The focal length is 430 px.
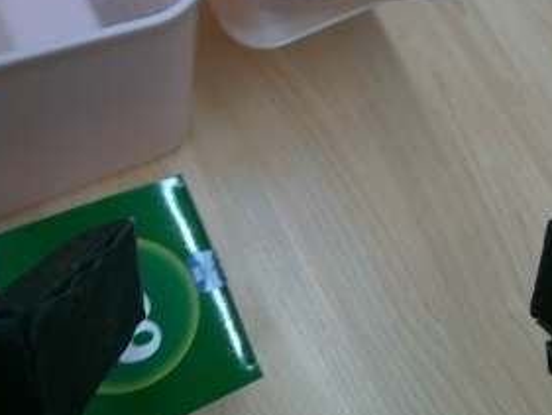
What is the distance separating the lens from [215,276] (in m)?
0.165

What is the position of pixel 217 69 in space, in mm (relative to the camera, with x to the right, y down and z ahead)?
(-38, -89, 278)

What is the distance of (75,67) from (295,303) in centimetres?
17.0

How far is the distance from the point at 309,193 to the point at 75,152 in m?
0.134

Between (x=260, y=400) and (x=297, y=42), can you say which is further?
(x=297, y=42)

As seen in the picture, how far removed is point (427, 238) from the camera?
0.276 metres

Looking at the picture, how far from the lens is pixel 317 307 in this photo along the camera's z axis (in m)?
0.251

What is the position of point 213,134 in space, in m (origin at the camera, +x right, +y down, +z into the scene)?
(-0.038, -0.045, 0.266)

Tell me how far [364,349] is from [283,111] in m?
0.157

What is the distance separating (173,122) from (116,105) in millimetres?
44

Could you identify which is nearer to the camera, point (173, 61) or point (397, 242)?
point (173, 61)

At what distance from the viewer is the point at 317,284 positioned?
25.5cm

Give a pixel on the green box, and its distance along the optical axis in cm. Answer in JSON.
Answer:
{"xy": [187, 229], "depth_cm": 16.9}

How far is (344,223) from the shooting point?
0.268 m

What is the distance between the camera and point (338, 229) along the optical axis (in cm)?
26.6

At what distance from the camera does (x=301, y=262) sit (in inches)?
10.08

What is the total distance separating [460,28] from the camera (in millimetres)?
327

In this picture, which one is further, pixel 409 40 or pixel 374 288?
pixel 409 40
